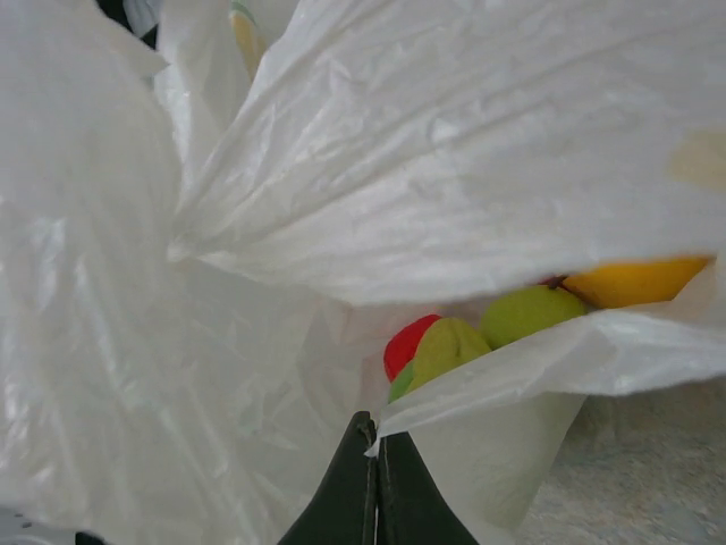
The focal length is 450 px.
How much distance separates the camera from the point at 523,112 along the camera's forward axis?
205mm

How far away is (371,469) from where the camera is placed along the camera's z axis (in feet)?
0.229

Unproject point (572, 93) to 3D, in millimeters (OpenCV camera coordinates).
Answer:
(94, -83, 203)

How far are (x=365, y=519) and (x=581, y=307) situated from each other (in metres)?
0.193

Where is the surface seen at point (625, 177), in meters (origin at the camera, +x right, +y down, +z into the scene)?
(0.119, -0.044, 0.202)

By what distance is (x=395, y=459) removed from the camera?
0.232 ft

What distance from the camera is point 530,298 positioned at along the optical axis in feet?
0.710

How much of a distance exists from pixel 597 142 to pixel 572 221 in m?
0.038

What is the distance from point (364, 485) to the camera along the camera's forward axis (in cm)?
6.5

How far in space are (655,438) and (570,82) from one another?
181mm

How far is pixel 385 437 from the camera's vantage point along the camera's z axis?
0.257 ft

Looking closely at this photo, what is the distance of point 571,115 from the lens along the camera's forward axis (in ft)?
0.667

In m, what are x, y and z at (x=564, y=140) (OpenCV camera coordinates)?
(0.092, -0.062, 0.205)

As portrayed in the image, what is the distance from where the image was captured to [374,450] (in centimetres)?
7.5

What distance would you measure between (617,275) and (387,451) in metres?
0.176

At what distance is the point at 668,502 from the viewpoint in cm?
20.7
